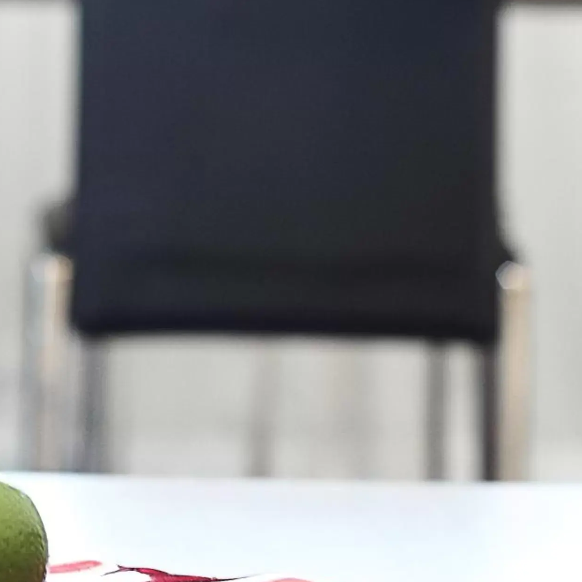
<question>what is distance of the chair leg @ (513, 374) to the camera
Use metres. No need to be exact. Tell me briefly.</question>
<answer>The camera is 2.7 meters from the chair leg @ (513, 374).</answer>
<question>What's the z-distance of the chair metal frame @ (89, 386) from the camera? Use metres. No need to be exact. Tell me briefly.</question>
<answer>It's about 2.9 meters away.</answer>
